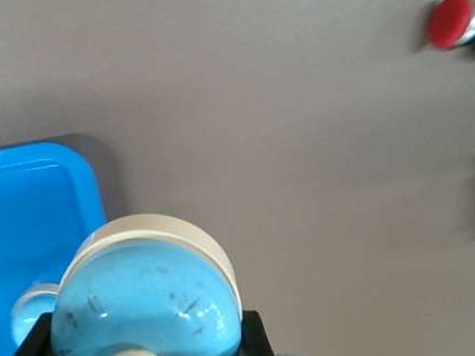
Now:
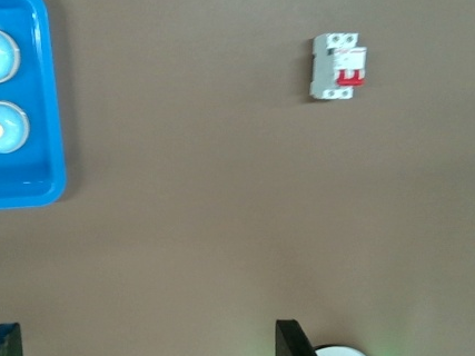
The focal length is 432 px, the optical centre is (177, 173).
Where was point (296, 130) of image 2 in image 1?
[467, 277]
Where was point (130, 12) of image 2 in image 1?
[213, 149]
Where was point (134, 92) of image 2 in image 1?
[226, 254]
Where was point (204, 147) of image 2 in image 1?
[331, 312]
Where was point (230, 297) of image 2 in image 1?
out of view
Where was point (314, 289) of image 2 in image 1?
out of view
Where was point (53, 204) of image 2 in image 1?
out of view
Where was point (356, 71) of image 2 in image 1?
out of view
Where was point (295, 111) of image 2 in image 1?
[465, 252]
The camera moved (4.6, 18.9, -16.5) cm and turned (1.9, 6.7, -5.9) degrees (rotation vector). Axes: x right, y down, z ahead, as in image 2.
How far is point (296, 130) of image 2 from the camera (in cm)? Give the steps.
In image 1: (467, 277)
Lens distortion: small
Without the rotation = (467, 277) rotated by (-1.9, -6.7, 5.9) degrees = (389, 310)
Disparity in y = 310 - 130 = 180 px
Pixels from centre = 310 - 173 = 137 px
Depth = (focal length * move down - pixels from centre * move ahead) / disparity = (432 * 18.9 - 137 * (-16.5)) / 180 = (8164.8 - (-2260.5)) / 180 = 10425.3 / 180 = 57.9 cm
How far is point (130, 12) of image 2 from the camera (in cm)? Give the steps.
In image 1: (213, 149)
Lens distortion: small
Without the rotation = (213, 149) rotated by (-1.9, -6.7, 5.9) degrees = (164, 165)
Disparity in y = 165 - 12 = 153 px
Pixels from centre = 165 - 173 = -8 px
Depth = (focal length * move down - pixels from centre * move ahead) / disparity = (432 * 18.9 - (-8) * (-16.5)) / 153 = (8164.8 - 132) / 153 = 8032.8 / 153 = 52.5 cm
